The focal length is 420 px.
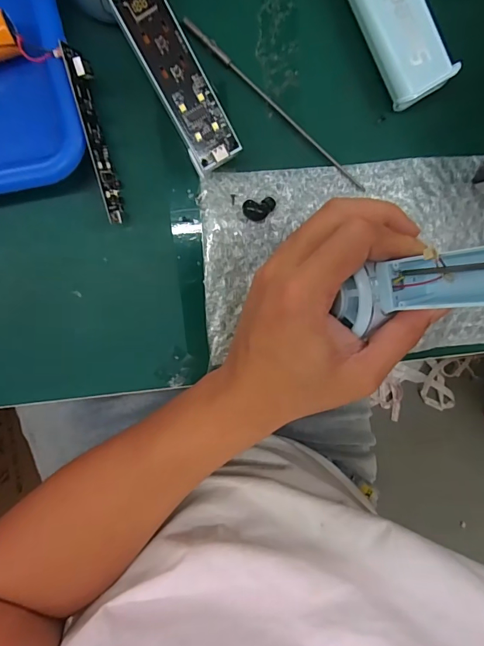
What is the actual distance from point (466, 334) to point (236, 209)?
0.180 m

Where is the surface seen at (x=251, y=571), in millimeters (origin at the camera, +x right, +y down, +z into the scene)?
(6, 153, 257)

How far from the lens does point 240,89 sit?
0.257 meters

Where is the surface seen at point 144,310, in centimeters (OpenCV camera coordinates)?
(-6.4, -0.8, 27.5)

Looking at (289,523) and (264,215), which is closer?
(264,215)

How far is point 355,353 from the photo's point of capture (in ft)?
0.707

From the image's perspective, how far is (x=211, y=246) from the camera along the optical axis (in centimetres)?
26.9

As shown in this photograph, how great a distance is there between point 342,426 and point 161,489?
24.6 centimetres

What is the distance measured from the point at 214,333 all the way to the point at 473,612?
21.2cm

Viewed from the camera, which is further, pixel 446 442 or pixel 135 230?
pixel 446 442

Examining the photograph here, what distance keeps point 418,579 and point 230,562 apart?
112 mm

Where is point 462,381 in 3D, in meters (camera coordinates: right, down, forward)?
(0.568, 0.150, 1.081)

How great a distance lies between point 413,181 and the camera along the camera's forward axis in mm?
266

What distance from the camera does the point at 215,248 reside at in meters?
0.269

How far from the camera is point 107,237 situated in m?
0.266

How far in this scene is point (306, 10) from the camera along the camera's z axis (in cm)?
25.3

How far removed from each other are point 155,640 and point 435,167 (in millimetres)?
316

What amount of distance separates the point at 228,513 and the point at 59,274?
0.662ft

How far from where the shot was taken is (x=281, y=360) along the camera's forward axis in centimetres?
21.3

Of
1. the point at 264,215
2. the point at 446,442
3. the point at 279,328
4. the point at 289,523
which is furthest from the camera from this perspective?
the point at 446,442

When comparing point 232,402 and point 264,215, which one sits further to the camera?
point 264,215

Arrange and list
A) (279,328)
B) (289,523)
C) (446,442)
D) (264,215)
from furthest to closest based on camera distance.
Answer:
(446,442), (289,523), (264,215), (279,328)

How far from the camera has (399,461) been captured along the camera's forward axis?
1154 mm
